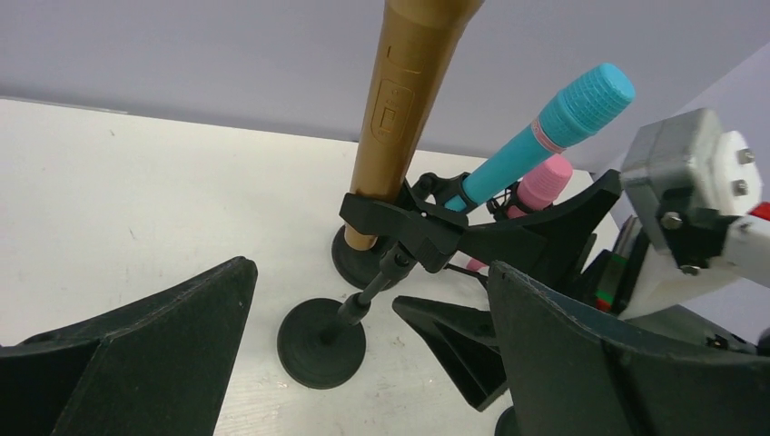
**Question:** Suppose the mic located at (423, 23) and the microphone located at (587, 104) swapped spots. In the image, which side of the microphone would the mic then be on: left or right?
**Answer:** Right

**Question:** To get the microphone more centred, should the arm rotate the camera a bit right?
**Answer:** Yes

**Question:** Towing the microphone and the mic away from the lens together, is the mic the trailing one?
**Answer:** Yes

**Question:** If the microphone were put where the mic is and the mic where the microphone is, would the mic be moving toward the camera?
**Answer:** No

